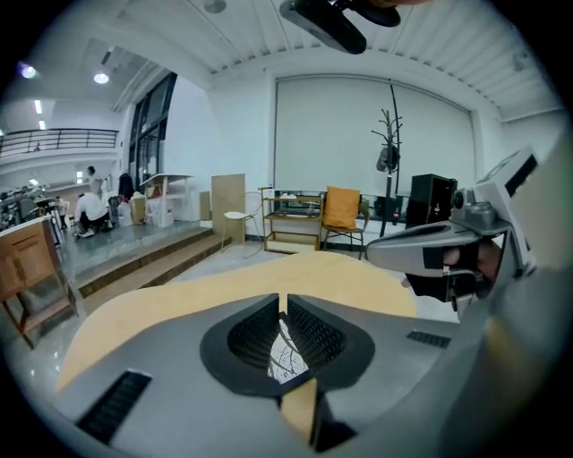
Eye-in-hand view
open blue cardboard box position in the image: Can't see any open blue cardboard box.
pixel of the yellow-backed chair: (340, 207)
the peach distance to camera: Not found.
